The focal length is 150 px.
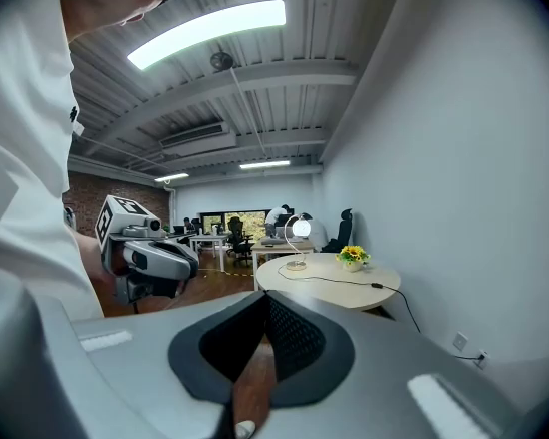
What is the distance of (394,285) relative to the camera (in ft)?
2.041

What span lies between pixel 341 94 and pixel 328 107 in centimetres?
45.6

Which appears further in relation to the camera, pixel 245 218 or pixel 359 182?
pixel 245 218

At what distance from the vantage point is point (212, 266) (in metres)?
3.100

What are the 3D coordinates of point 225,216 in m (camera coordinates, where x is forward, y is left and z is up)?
(4.710, 1.562, 0.081)

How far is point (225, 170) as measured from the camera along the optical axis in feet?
13.455

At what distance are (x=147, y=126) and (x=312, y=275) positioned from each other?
10.807 feet

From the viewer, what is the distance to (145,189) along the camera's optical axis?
365.7cm

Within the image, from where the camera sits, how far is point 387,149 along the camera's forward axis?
112.7 cm

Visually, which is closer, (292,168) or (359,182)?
(359,182)

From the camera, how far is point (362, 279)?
75.4 centimetres

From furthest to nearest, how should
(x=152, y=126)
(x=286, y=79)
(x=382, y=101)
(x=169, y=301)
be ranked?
1. (x=152, y=126)
2. (x=169, y=301)
3. (x=286, y=79)
4. (x=382, y=101)

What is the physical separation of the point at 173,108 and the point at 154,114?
301 mm

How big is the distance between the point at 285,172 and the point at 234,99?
2.187 m

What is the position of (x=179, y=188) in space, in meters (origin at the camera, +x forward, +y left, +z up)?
(4.469, 3.143, 1.020)

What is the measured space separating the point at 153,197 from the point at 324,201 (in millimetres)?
5014

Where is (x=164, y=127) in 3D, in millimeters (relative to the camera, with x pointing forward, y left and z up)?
(2070, 1937, 1632)

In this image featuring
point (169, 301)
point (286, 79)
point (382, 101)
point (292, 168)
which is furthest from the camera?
point (292, 168)

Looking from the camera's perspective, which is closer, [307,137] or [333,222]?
[307,137]

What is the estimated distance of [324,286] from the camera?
0.731m

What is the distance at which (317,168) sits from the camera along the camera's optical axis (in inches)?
141.00

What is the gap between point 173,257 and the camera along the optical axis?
149 mm

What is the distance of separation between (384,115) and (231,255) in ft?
13.699
